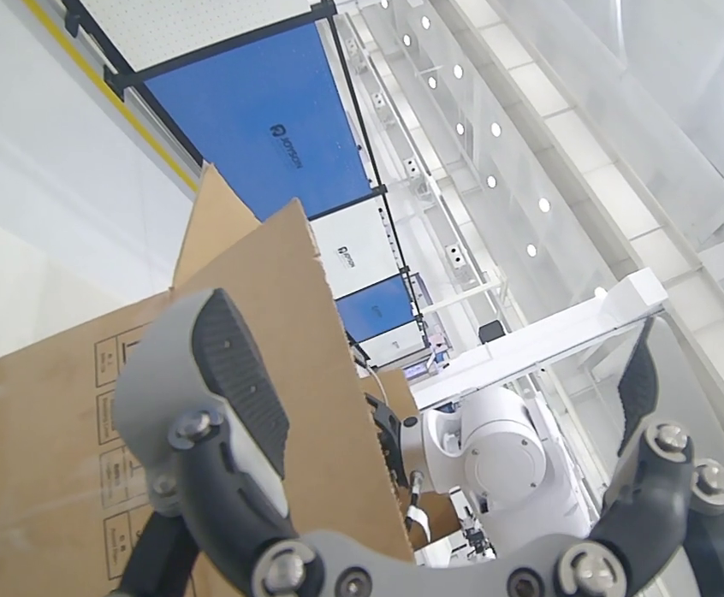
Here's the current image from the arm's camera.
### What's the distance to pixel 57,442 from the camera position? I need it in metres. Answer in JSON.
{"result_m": 0.279}

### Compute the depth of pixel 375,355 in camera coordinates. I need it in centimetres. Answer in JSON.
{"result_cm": 615.8}

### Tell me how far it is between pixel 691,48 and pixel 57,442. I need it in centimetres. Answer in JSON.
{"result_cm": 727.9}

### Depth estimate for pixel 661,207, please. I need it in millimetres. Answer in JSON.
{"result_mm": 5799}

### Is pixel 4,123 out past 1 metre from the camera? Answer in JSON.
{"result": true}

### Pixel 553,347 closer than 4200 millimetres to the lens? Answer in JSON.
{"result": false}

